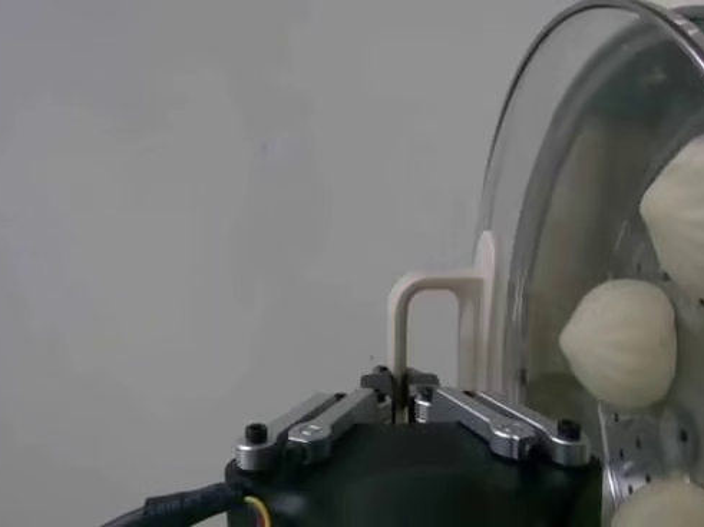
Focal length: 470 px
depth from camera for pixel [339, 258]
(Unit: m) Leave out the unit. 0.533
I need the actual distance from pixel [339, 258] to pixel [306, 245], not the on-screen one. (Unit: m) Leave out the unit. 0.040
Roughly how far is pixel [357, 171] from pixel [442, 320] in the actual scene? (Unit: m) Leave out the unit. 0.192
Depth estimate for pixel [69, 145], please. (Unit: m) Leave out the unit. 0.543
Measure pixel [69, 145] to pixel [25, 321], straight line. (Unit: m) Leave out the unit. 0.213
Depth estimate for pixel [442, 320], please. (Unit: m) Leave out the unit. 0.529
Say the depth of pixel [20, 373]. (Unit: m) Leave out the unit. 0.570
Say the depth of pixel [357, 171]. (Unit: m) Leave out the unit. 0.524
